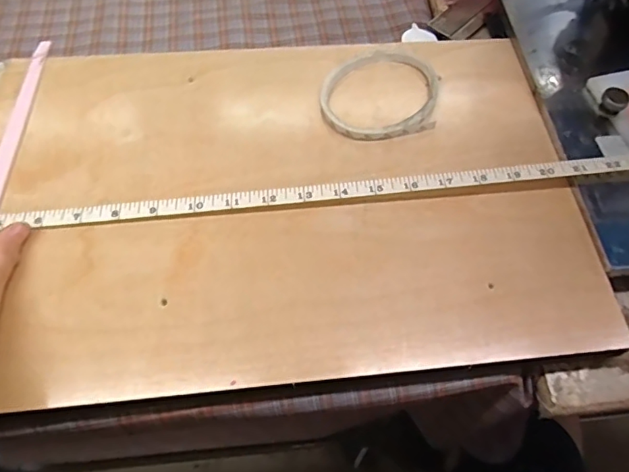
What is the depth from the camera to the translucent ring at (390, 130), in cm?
41.6
